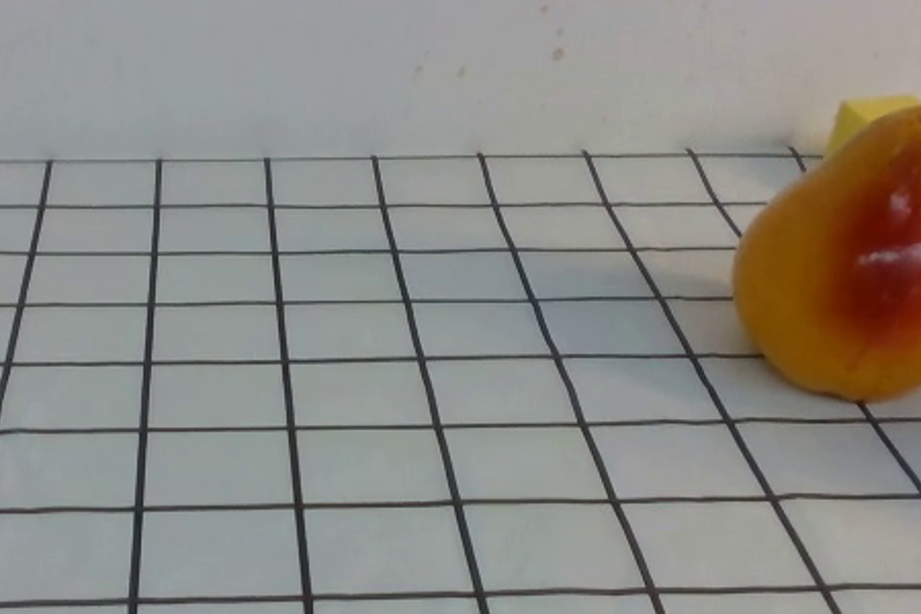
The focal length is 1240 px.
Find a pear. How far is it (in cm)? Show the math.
Position in the image: (856, 273)
Endpoints: (838, 148), (838, 396)
Size in pixels = 396 - 148 = 248 px
Actual size ~ 8.5 cm
Distance from the camera = focal length * actual size / size in pixels = 1240 * 8.5 / 248 = 42.5 cm
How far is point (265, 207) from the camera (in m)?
0.568
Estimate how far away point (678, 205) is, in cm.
56.4
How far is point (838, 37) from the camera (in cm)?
58.0
